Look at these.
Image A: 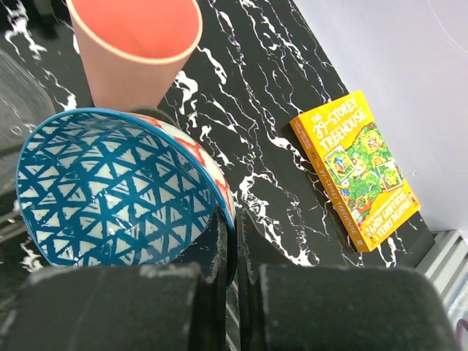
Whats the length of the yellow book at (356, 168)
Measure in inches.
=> In real life, the yellow book at (356, 168) is about 7.7 inches long.
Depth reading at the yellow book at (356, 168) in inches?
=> The distance between the lens and the yellow book at (356, 168) is 15.3 inches.
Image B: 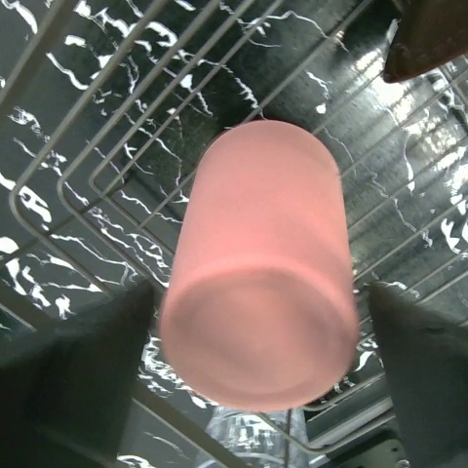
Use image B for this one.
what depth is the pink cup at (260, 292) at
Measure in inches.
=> The distance between the lens and the pink cup at (260, 292) is 4.1 inches.
